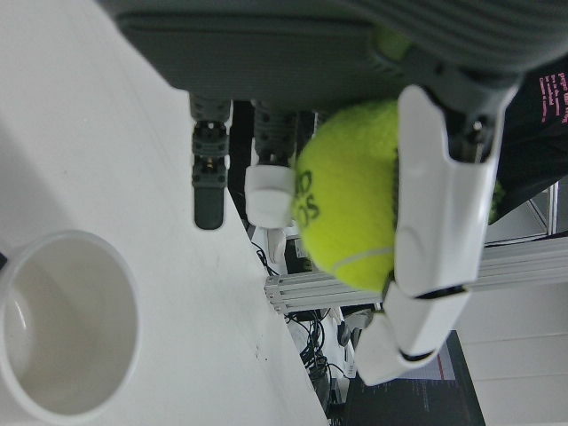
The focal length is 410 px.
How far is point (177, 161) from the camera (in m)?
0.500
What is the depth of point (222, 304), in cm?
54.8
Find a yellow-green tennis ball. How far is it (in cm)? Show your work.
Location: (346, 168)
Edge pixels: (342, 280), (348, 108)
Apparent size = sqrt((348 - 342)^2 + (280 - 108)^2) = 172 px
True size ≈ 4.8 cm
Depth = focal length * true size / apparent size = 410 * 4.8 / 172 = 11.4 cm
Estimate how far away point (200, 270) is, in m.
0.508
